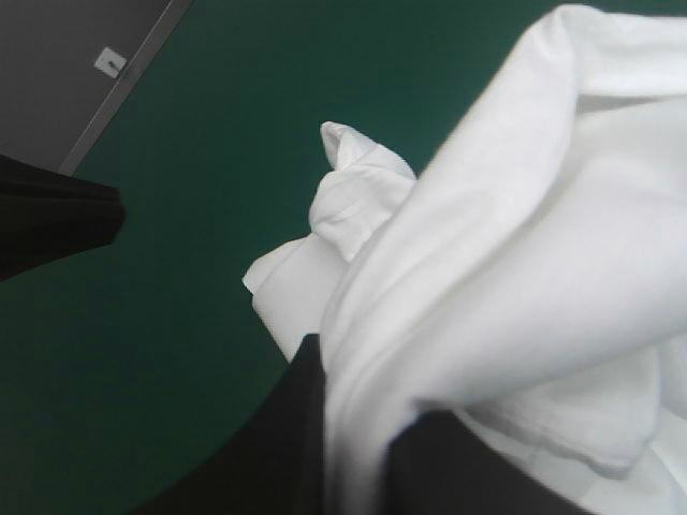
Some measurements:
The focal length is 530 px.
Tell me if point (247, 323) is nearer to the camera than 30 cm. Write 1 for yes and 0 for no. 0
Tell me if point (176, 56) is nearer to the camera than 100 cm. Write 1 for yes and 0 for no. 1
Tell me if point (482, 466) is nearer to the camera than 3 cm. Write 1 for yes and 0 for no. 0
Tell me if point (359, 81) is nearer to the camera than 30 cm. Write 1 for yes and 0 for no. 0
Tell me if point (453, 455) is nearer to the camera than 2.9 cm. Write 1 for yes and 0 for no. 0
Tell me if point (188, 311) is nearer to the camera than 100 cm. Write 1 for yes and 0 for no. 1
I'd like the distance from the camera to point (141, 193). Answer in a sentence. It's 55.5 cm away.
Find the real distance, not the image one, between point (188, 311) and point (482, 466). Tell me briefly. 41.0 cm
